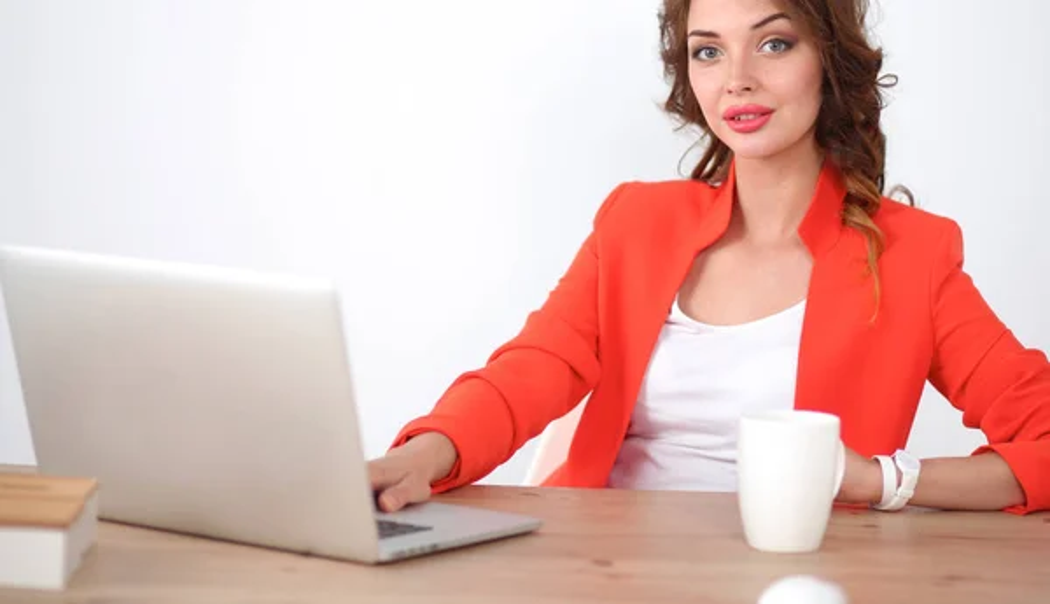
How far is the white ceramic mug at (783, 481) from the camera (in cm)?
124.7
